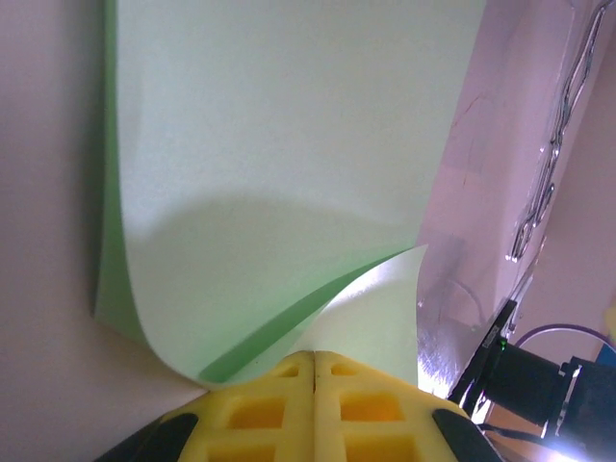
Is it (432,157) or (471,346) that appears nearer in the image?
(432,157)

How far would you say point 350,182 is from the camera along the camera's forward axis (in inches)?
3.32

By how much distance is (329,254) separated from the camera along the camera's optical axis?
8.6 centimetres

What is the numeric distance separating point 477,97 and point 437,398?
0.112m

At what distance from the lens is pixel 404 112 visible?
9.4 cm

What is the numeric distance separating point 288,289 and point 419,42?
0.065 meters

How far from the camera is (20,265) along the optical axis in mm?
39

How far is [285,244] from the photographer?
0.073 m

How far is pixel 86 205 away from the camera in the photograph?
0.042 metres

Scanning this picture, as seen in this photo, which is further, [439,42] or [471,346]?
[471,346]

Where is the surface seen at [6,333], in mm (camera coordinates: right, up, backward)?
(-33, -11, -40)

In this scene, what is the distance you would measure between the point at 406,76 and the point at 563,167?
0.485m

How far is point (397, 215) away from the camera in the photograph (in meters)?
0.109

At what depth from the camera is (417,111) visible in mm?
99

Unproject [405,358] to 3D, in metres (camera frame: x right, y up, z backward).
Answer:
(0.036, -0.047, -0.139)

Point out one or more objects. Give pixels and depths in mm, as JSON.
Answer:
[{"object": "paper", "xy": [289, 144], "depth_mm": 66}]

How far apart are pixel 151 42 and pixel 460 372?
1.142 ft
